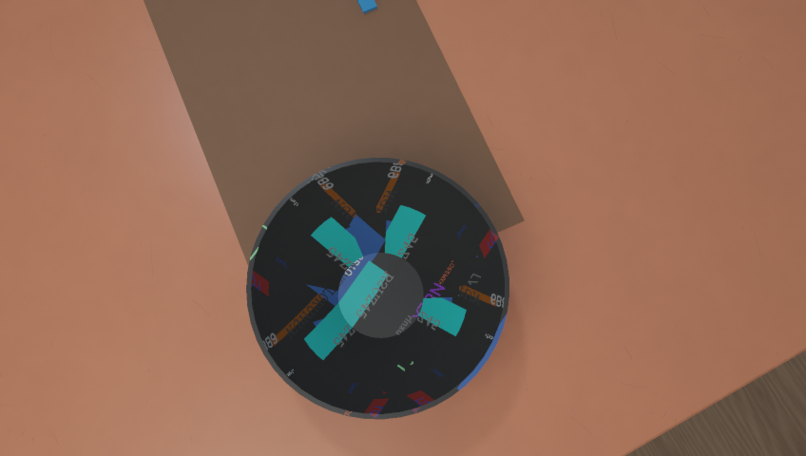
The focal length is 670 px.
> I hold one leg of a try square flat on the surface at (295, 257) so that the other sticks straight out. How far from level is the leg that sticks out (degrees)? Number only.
38
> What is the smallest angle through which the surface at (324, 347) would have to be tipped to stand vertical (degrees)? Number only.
40
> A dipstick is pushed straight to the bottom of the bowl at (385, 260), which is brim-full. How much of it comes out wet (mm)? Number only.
70
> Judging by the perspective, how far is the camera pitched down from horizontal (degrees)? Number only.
77
